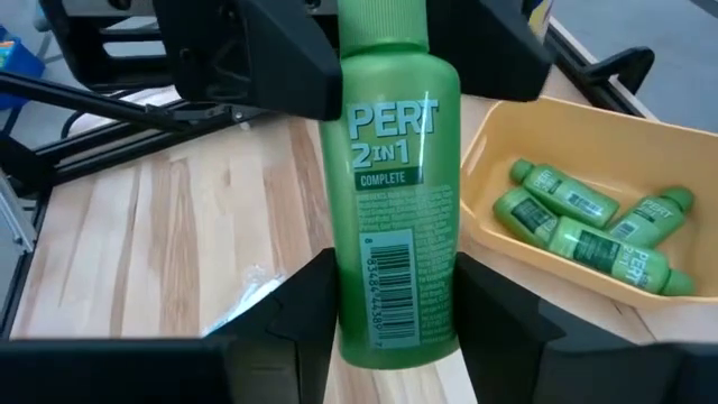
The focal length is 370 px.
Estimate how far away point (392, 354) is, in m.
0.09
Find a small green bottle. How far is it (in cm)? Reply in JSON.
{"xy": [564, 194], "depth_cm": 34.6}
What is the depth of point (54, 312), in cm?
42.3
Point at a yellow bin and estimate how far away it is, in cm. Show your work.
Pixel: (634, 156)
Opposite edges: (579, 282), (615, 114)
Size in the image = √((615 − 579)² + (282 − 114)²) = 172 px
Physical size ≈ 15.2 cm
Depth = focal length × physical size / size in the image = 370 × 15.2 / 172 = 32.7 cm
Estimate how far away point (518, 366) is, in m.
0.07
